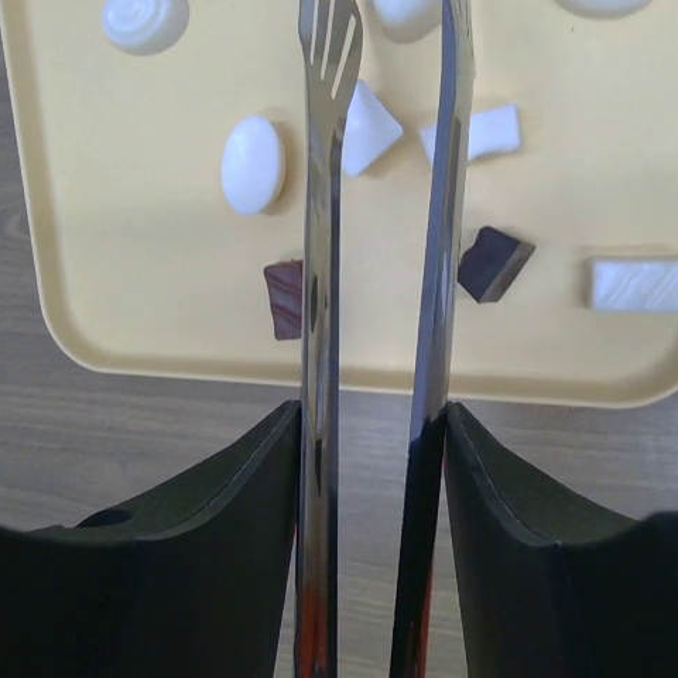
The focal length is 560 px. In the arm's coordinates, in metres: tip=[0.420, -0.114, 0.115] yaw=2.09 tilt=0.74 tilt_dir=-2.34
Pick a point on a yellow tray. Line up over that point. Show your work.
Yellow tray: at (110, 283)
Going straight down, the gripper lands at: (437, 353)
Gap right in the image ~ -0.168 m
Gap up in the image ~ 0.029 m
Image right, in the arm's axes = (cos(yaw), sin(yaw)) = (cos(2.09), sin(2.09)) = (-0.496, 0.868)
Image up, in the arm's axes = (-sin(yaw), cos(yaw)) = (-0.868, -0.496)
Move = gap right * image right + gap up * image up = -0.168 * (-0.496, 0.868) + 0.029 * (-0.868, -0.496) = (0.058, -0.160) m
Target = tip + move = (0.420, -0.114) + (0.058, -0.160) = (0.478, -0.274) m
Length of the move = sqrt(0.058**2 + (-0.160)**2) = 0.170 m
Already lined up (within 0.02 m)? 0.170 >= 0.02, so no
